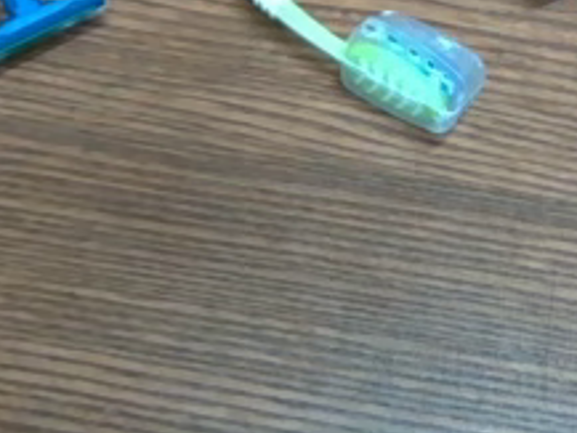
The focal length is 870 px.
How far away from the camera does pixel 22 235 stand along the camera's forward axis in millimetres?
215

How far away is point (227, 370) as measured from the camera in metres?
0.196

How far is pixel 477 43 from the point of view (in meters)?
0.261

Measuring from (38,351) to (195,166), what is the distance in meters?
0.063

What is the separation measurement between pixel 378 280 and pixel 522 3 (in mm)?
112

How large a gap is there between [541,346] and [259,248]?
73mm

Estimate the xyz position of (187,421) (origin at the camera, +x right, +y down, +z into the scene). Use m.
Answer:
(-0.022, 0.045, 0.189)

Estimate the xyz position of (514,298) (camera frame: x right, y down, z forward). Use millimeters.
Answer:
(56, 20, 211)

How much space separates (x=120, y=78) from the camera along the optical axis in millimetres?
245

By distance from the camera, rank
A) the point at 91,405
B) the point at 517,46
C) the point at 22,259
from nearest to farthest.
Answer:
the point at 91,405
the point at 22,259
the point at 517,46

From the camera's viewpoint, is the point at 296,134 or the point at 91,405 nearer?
the point at 91,405

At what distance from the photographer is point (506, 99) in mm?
248

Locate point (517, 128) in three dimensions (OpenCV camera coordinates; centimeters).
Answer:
(6.4, -2.4, 24.2)

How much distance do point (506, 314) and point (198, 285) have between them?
75 millimetres

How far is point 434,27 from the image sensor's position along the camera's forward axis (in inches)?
10.37

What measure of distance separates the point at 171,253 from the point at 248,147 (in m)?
0.038

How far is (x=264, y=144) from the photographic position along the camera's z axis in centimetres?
23.5

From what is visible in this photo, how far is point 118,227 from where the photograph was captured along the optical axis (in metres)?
0.217

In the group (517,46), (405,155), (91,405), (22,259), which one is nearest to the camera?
(91,405)

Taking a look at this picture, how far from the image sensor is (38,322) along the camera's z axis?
201mm

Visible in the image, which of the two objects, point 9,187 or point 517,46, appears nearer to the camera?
point 9,187

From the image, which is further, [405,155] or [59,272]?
[405,155]
